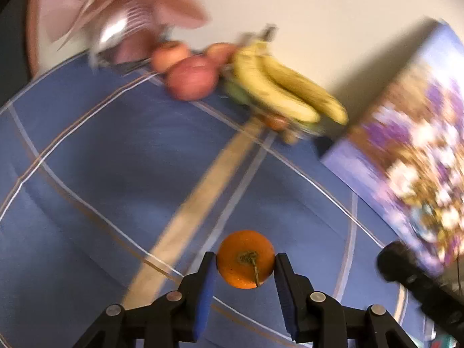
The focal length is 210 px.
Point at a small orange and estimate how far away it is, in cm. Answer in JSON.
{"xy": [245, 259], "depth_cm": 10.9}
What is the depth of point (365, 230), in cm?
33.3
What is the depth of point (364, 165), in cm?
31.4
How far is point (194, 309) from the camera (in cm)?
6.9
